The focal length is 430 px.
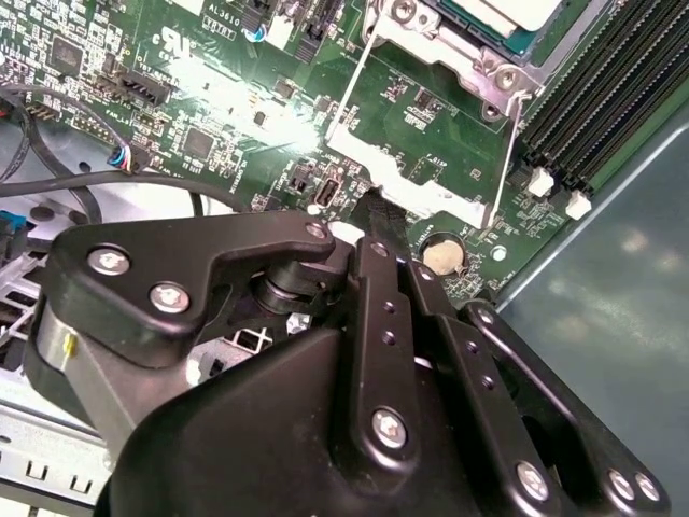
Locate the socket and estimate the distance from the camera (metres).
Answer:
(436, 37), 0.153 metres

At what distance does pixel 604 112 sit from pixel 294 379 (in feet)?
0.542

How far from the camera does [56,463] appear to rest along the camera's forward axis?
179mm

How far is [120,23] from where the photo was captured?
0.527 ft

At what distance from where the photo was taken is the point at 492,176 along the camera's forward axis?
0.187 m

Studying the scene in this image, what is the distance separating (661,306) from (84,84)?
233 mm

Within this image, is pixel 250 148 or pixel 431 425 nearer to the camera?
pixel 431 425

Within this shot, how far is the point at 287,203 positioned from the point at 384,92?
0.215ft

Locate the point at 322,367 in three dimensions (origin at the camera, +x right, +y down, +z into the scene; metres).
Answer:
(-0.004, 0.020, 0.078)

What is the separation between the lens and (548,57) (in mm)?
158

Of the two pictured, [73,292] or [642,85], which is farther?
[642,85]

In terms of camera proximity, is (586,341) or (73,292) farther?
(586,341)

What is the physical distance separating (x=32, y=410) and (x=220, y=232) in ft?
0.435

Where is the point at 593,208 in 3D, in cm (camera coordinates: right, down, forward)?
(11.1, -2.1, 18.7)

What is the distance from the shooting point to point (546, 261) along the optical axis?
0.202 metres

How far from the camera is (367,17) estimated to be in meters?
0.155

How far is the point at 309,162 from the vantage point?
0.615 feet

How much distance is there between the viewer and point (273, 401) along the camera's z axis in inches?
2.63
